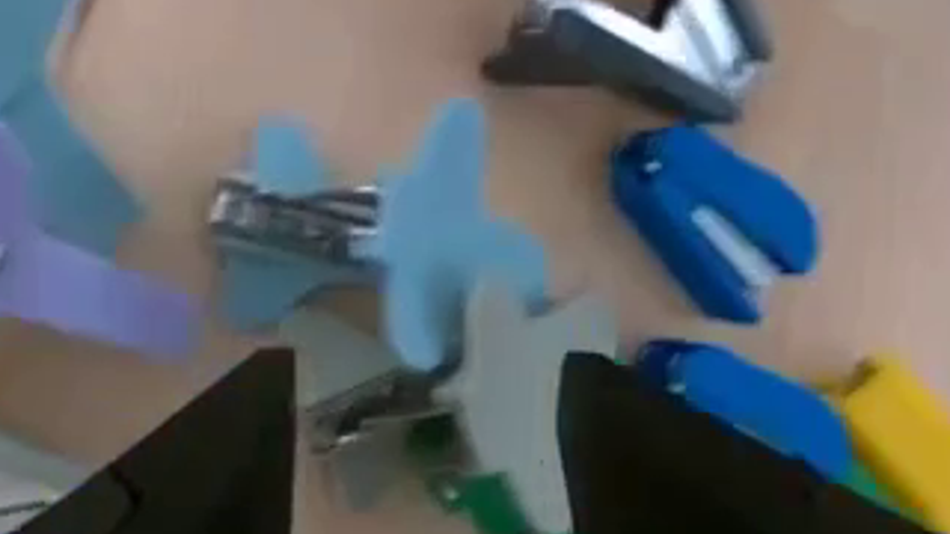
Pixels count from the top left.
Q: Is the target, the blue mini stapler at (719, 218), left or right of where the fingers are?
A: My answer: right.
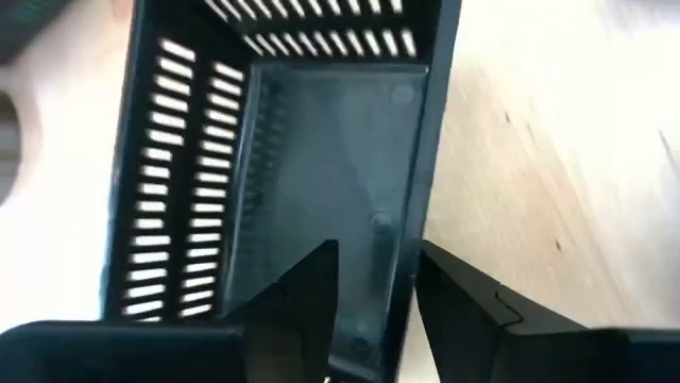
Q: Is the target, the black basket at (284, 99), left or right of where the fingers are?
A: My answer: left.
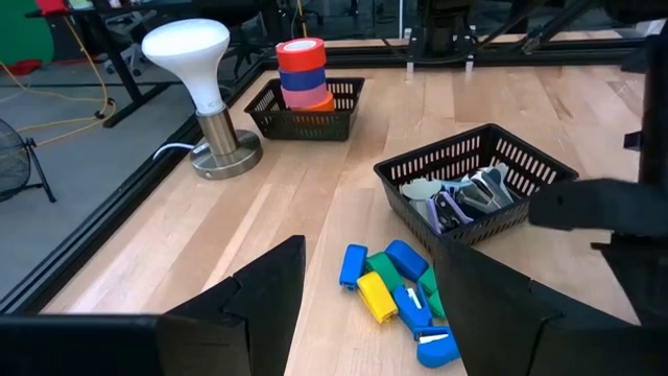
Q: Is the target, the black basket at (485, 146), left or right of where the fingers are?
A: My answer: right.
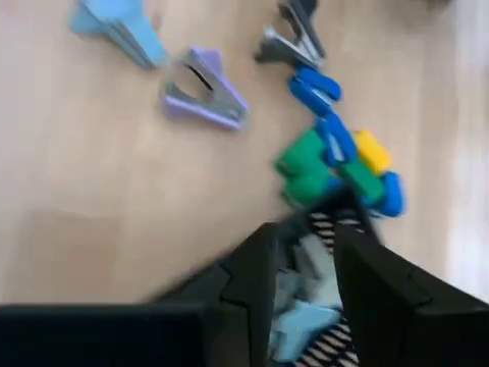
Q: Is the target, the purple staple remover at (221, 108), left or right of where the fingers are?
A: My answer: left.
